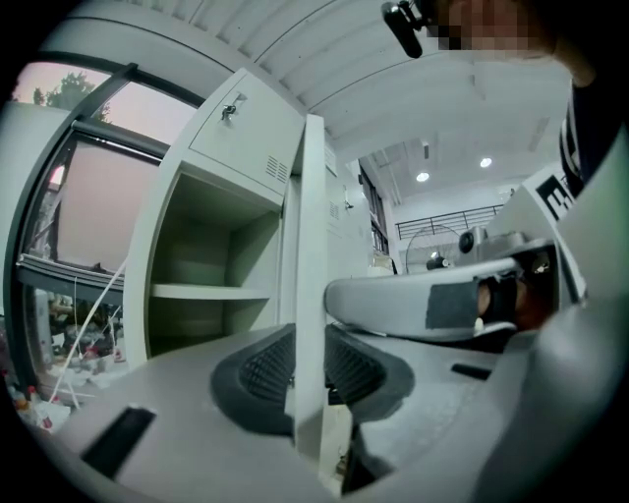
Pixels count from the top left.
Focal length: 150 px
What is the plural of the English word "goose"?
Geese
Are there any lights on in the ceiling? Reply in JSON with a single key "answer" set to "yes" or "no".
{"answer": "yes"}
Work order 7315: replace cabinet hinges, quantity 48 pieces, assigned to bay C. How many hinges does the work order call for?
The work order calls for 48 pieces.
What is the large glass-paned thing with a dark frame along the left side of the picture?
A window
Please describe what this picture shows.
A fisheye view from a gripper shows a pale cabinet with open compartments and a locking door beside a dark-framed window, in a white room with a ridged ceiling.
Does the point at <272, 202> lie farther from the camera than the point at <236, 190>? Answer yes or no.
Yes
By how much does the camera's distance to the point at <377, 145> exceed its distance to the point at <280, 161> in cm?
About 97.3 cm
